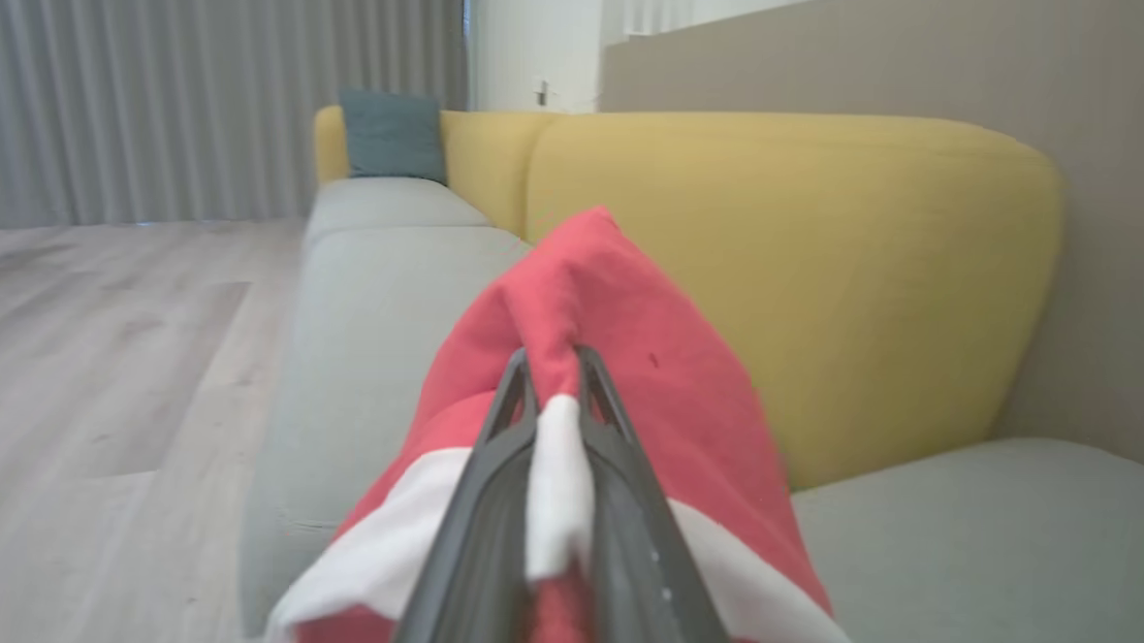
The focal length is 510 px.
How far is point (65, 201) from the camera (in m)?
2.71
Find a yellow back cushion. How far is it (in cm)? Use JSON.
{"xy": [849, 232], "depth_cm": 53.4}
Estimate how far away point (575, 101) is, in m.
1.84
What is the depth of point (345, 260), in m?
1.04
